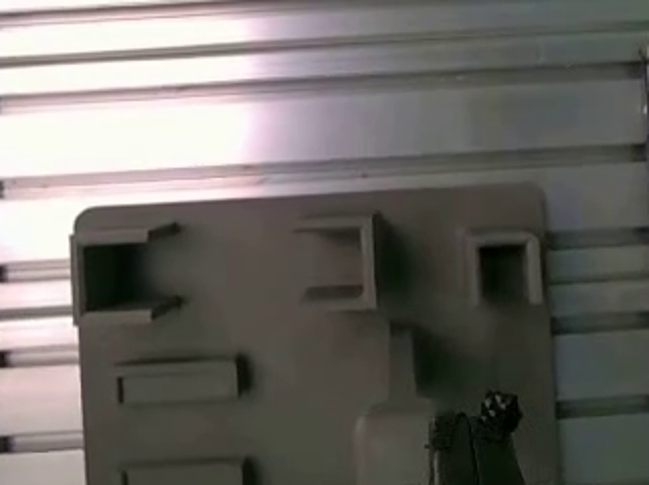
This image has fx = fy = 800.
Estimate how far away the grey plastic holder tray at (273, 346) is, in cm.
37.0
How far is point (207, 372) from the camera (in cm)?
35.8
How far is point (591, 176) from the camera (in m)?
0.380
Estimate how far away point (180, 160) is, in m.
0.378
